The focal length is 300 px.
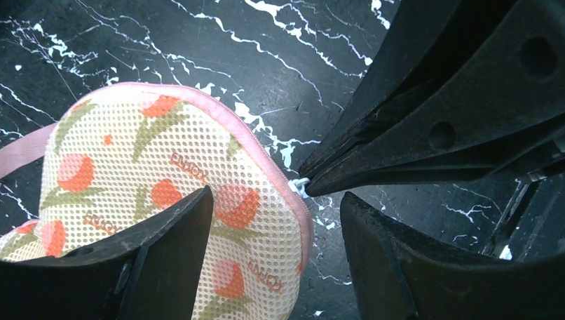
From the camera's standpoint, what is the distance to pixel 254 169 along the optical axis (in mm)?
141

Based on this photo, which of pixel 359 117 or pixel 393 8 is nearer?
pixel 359 117

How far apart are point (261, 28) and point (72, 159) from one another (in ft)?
0.591

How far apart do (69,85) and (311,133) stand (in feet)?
0.668

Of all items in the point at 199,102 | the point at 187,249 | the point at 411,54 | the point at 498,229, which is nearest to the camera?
the point at 411,54

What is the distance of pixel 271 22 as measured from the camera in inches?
10.48

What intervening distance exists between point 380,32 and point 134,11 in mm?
217

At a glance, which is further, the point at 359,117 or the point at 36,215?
the point at 36,215

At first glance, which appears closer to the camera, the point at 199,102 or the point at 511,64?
the point at 511,64

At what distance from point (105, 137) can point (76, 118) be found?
2.2cm

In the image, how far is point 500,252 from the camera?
267mm

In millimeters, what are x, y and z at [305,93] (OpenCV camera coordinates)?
(20, -57, 263)

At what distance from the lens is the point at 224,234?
15.3 cm

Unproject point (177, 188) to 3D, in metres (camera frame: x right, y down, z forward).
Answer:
(-0.055, 0.015, 0.159)

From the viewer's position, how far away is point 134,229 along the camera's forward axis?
0.093 meters

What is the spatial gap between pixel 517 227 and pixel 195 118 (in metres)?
0.293

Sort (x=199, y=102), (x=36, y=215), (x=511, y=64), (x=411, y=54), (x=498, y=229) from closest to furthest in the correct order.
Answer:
(x=511, y=64) < (x=411, y=54) < (x=199, y=102) < (x=36, y=215) < (x=498, y=229)

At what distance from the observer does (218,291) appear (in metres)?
0.165

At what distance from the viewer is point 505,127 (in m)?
0.068

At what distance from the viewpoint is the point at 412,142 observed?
0.095 m

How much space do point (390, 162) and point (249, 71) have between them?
0.605ft

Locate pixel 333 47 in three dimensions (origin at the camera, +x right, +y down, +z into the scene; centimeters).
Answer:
(4.5, -10.0, 27.0)

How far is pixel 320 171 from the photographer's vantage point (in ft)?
0.462
